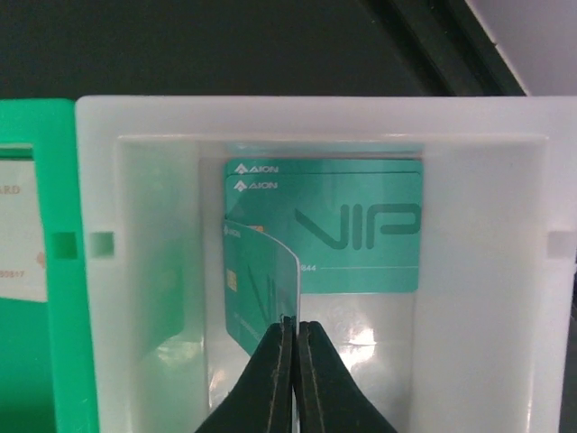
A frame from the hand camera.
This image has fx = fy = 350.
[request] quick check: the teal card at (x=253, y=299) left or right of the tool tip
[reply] Left.
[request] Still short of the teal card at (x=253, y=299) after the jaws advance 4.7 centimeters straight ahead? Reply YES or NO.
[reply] NO.
